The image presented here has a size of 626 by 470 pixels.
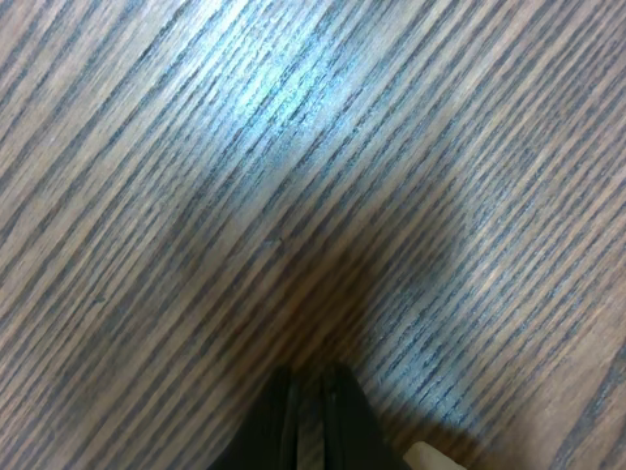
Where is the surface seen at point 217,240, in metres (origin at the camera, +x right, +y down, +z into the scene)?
(-0.022, 0.001, 0.095)

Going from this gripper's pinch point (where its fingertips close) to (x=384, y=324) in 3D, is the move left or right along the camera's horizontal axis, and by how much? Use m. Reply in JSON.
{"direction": "right", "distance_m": 0.018}

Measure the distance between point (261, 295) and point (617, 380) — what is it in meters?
0.09

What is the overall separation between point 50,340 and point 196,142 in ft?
0.19

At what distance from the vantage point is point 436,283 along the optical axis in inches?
3.78

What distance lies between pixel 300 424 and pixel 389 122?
72 millimetres

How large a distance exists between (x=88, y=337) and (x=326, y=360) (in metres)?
0.06

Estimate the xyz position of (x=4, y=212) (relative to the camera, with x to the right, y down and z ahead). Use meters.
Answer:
(-0.070, -0.005, 0.094)

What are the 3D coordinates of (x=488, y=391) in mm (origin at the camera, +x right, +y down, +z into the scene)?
(41, 36, 98)

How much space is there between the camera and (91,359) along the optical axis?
0.319 feet

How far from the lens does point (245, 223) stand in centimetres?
9.4

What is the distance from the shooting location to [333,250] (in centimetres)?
9.5

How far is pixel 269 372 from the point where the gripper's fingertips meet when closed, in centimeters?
0.9

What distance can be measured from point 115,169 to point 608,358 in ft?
0.39

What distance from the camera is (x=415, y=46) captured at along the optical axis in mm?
91

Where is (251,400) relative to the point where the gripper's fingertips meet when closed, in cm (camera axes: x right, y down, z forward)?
(-1.2, 0.5, 0.3)

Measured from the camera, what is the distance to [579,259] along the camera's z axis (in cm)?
9.6

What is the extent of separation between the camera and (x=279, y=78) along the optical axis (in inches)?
3.60

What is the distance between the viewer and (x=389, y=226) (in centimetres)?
9.5

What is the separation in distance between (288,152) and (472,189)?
41 millimetres

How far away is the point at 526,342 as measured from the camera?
3.83 inches
